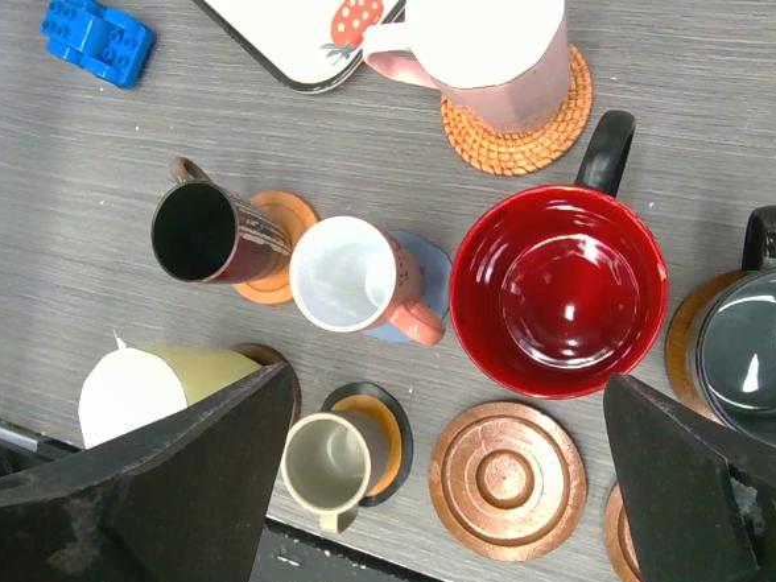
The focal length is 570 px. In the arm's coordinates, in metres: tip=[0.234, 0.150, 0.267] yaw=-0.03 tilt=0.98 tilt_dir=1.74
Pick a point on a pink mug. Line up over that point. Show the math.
Pink mug: pixel (355, 280)
Where the gripper would land: (542, 369)
Error right in the image ≈ -0.110 m
Error up in the image ≈ 0.053 m
Image right, in the arm's axes = (cos(yaw), sin(yaw)) = (cos(-0.03), sin(-0.03)) = (1.000, -0.030)
Image up, in the arm's axes = (-sin(yaw), cos(yaw)) = (0.030, 1.000)
Move = error right × image right + error up × image up = -0.110 × (1.000, -0.030) + 0.053 × (0.030, 1.000) = (-0.108, 0.056) m
Target = tip + move = (0.234, 0.150) + (-0.108, 0.056) = (0.126, 0.206) m
Length of the move = √((-0.108)² + 0.056²) = 0.122 m
Lined up before the move (within 0.02 m)? 0.122 ≥ 0.02, so no
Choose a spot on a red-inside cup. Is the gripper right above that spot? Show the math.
Red-inside cup: pixel (557, 271)
Where the gripper would land: (542, 369)
Error right in the image ≈ 0.003 m
Error up in the image ≈ 0.062 m
Image right, in the arm's axes = (cos(yaw), sin(yaw)) = (cos(-0.03), sin(-0.03)) = (1.000, -0.030)
Image up, in the arm's axes = (-sin(yaw), cos(yaw)) = (0.030, 1.000)
Move = error right × image right + error up × image up = 0.003 × (1.000, -0.030) + 0.062 × (0.030, 1.000) = (0.005, 0.062) m
Target = tip + move = (0.234, 0.150) + (0.005, 0.062) = (0.239, 0.212) m
Length of the move = √(0.005² + 0.062²) = 0.062 m
Lined up (within 0.02 m)? 0.062 ≥ 0.02, so no
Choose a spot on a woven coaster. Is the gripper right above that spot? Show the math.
Woven coaster: pixel (507, 155)
Where the gripper would land: (542, 369)
Error right in the image ≈ -0.031 m
Error up in the image ≈ 0.148 m
Image right, in the arm's axes = (cos(yaw), sin(yaw)) = (cos(-0.03), sin(-0.03)) = (1.000, -0.030)
Image up, in the arm's axes = (-sin(yaw), cos(yaw)) = (0.030, 1.000)
Move = error right × image right + error up × image up = -0.031 × (1.000, -0.030) + 0.148 × (0.030, 1.000) = (-0.027, 0.149) m
Target = tip + move = (0.234, 0.150) + (-0.027, 0.149) = (0.207, 0.299) m
Length of the move = √((-0.027)² + 0.149²) = 0.151 m
Lined up (within 0.02 m)? 0.151 ≥ 0.02, so no
